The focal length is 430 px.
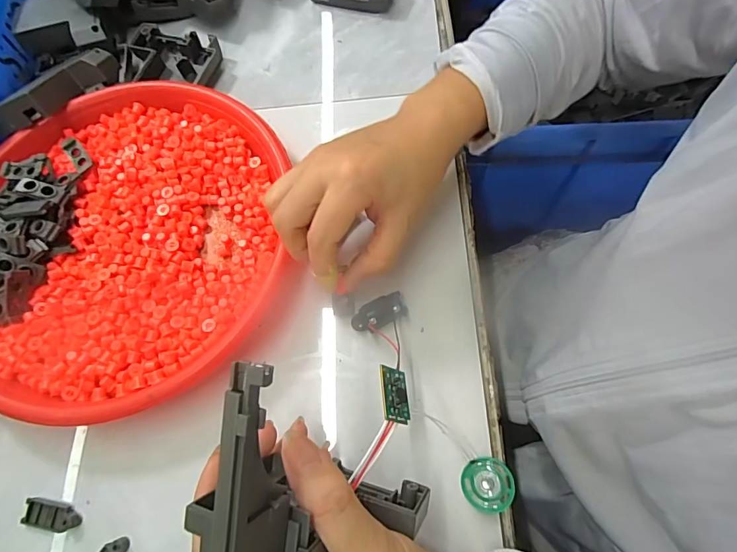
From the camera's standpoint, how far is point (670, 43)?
0.880ft

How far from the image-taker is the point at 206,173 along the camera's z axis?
32.4cm

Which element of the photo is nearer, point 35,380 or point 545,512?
point 35,380

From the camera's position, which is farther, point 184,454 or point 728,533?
point 184,454

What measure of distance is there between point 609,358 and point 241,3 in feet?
1.434

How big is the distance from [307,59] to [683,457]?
0.385 meters

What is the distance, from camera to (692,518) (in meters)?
0.205

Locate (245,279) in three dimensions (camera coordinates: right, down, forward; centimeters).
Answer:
(-8.4, 0.3, 29.0)

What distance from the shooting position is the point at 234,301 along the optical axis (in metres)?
0.285

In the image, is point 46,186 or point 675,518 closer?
point 675,518

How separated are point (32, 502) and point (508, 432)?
32.7 cm

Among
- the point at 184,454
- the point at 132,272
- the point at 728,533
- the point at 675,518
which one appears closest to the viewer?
the point at 728,533

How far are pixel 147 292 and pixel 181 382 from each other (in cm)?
7.5

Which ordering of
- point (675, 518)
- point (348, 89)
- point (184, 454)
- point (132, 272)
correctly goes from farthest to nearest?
1. point (348, 89)
2. point (132, 272)
3. point (184, 454)
4. point (675, 518)

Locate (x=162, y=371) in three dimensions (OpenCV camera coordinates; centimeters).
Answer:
(-12.7, 5.9, 26.1)

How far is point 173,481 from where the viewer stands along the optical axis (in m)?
0.259

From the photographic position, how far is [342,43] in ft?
1.264

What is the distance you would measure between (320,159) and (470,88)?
4.22 inches

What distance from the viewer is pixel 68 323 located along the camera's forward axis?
0.904 feet

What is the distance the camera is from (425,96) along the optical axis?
276mm

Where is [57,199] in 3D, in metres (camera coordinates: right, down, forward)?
(-0.225, -0.055, 0.306)

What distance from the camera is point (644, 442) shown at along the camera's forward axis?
0.708 ft

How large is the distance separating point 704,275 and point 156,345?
0.292 m
